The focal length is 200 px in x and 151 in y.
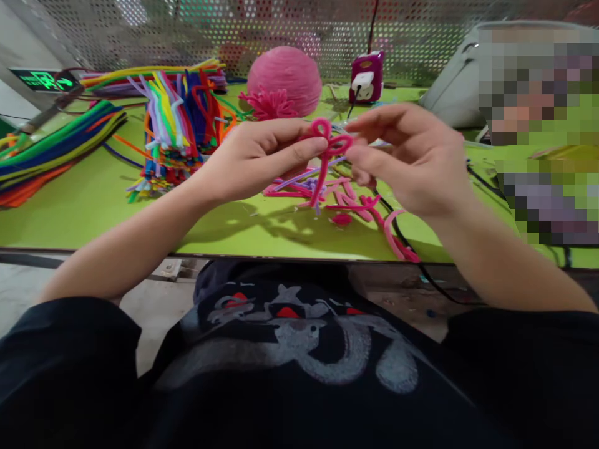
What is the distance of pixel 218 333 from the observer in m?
0.180

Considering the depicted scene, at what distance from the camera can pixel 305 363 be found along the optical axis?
164 millimetres

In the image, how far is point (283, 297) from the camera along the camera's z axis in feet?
0.959

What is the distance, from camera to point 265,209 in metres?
0.280

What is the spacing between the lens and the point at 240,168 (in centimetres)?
14.7

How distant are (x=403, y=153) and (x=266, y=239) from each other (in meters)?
0.184

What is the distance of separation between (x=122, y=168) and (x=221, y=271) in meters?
0.308

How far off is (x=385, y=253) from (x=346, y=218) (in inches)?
3.04

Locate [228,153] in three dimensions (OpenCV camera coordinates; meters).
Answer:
(-0.056, -0.073, 0.148)

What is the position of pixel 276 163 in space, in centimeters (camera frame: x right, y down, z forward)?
(-1.9, -6.2, 15.0)

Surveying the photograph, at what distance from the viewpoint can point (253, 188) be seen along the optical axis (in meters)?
0.159

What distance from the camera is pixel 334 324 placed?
21.1 centimetres

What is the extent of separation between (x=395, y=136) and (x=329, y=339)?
24.8 cm

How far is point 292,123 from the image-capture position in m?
0.151

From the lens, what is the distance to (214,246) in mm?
238

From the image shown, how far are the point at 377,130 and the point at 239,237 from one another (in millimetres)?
205

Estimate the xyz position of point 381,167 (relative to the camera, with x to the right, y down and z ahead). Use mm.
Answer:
(59, -56, 152)
